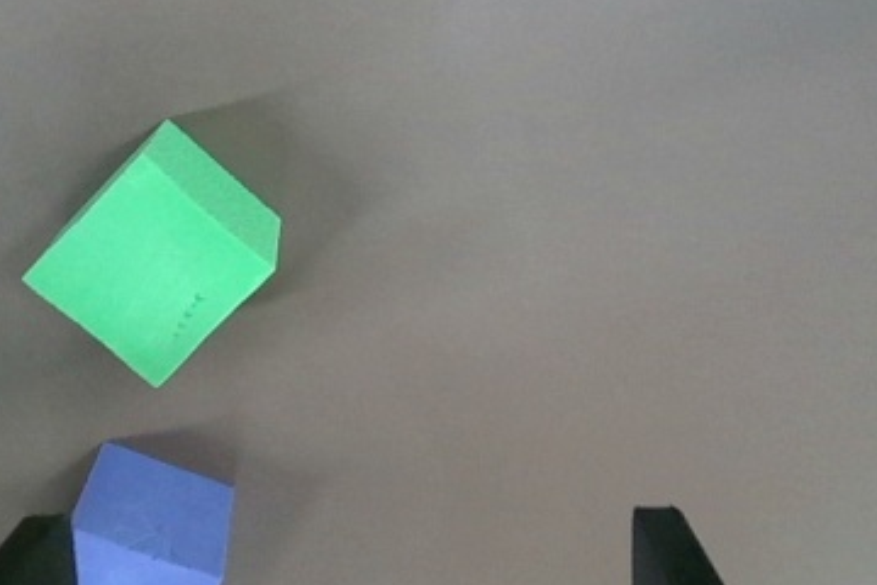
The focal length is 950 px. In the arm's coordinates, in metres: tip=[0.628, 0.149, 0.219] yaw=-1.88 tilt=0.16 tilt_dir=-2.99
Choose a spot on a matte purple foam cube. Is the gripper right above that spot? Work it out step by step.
Matte purple foam cube: pixel (149, 520)
Going straight down, the gripper lands at: (344, 192)
Gap right in the picture ≈ -0.080 m
Gap up in the picture ≈ -0.118 m
Picture right, in the arm's axes = (cos(yaw), sin(yaw)) = (cos(-1.88), sin(-1.88)) = (-0.304, -0.953)
Picture up, in the arm's axes = (-sin(yaw), cos(yaw)) = (0.953, -0.304)
Move = gap right × picture right + gap up × picture up = -0.080 × (-0.304, -0.953) + (-0.118) × (0.953, -0.304) = (-0.088, 0.112) m
Target = tip + move = (0.628, 0.149) + (-0.088, 0.112) = (0.540, 0.261) m
Distance to move = √((-0.088)² + 0.112²) = 0.142 m
Lined up (within 0.02 m)? 0.142 ≥ 0.02, so no
